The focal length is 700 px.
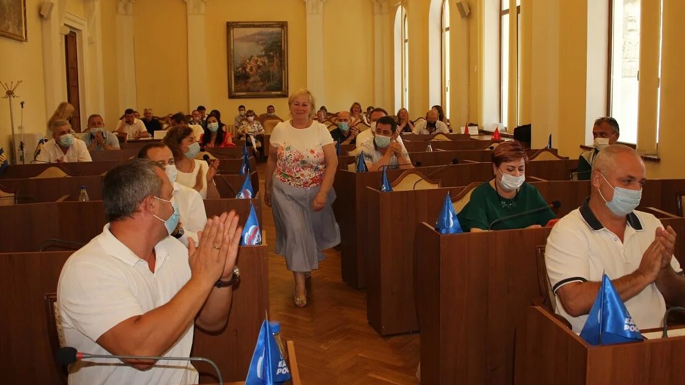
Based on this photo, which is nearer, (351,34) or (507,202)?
(507,202)

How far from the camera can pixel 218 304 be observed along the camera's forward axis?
2582 mm

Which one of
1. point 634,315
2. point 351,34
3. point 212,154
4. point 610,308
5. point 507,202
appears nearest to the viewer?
point 610,308

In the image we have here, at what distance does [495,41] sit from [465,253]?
1060 cm

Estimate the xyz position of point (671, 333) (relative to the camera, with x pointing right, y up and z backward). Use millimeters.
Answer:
(1124, -481, -2381)

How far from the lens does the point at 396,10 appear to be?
66.8 feet

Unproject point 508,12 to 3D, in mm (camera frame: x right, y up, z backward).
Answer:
(3056, 3301, -12799)

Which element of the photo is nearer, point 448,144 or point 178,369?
point 178,369

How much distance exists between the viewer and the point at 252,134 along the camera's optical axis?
16142mm

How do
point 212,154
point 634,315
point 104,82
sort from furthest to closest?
point 104,82
point 212,154
point 634,315

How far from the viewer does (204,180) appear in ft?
17.2

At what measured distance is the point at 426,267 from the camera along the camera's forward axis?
3790 mm

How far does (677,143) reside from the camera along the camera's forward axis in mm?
7168

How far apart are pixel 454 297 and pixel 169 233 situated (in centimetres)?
164

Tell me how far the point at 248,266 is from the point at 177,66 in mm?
18008

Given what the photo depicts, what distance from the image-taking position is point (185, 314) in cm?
222

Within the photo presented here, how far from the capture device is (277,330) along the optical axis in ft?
6.27

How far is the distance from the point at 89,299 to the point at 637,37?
8.01 meters

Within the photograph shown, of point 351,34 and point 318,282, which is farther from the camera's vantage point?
point 351,34

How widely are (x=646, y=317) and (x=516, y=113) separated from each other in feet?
31.8

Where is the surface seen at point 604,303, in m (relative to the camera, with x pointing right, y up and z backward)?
(0.84, -0.35, -2.22)

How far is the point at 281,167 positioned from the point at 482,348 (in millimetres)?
2583

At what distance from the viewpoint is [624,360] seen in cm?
219
